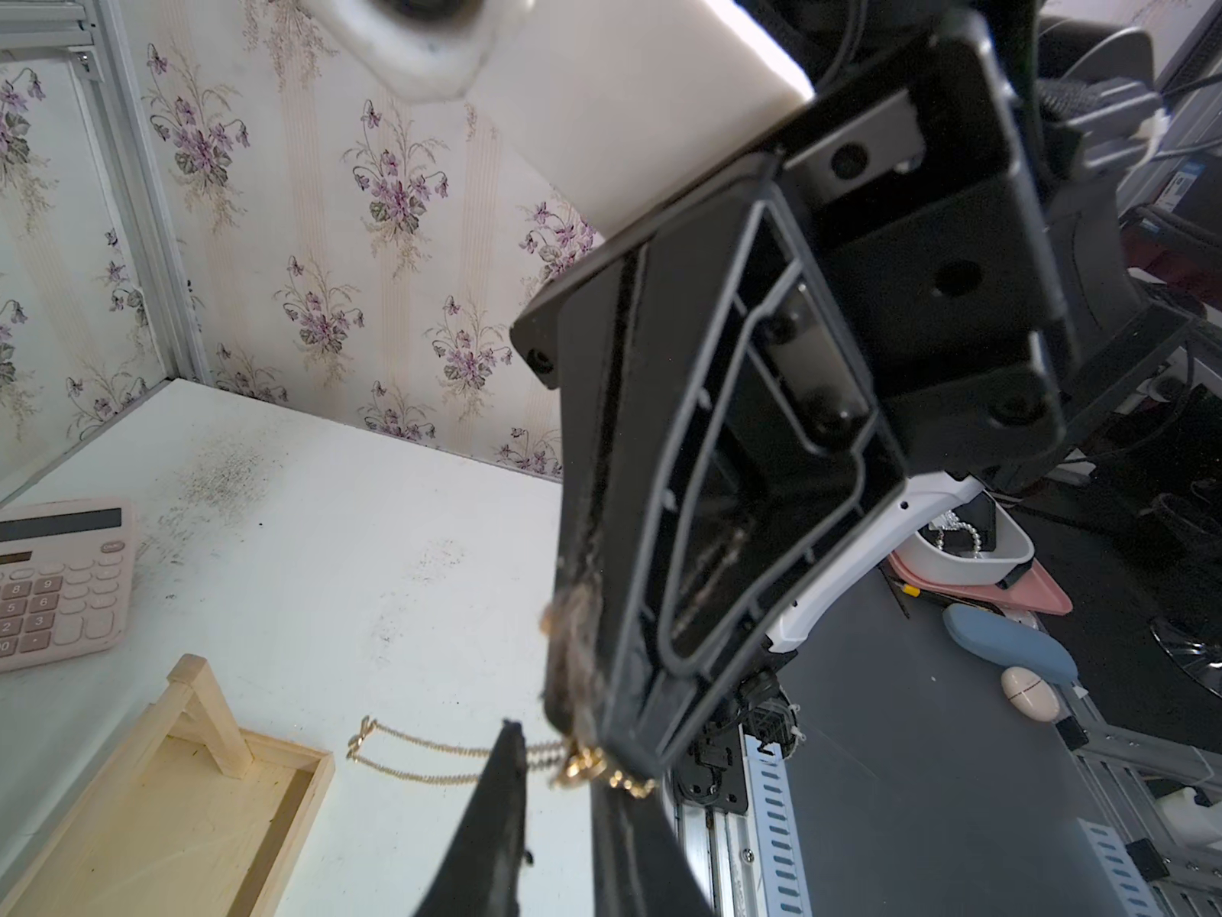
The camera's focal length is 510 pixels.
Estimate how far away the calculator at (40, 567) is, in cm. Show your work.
Physical size ≈ 15.1 cm
Edges: (34, 505), (50, 661)
Apparent size = √((50 − 34)² + (661 − 505)²) = 157 px
Depth = focal length × physical size ÷ apparent size = 510 × 15.1 ÷ 157 = 49.1 cm
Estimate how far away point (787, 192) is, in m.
0.090
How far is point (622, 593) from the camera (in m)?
0.070
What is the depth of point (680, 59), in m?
0.091
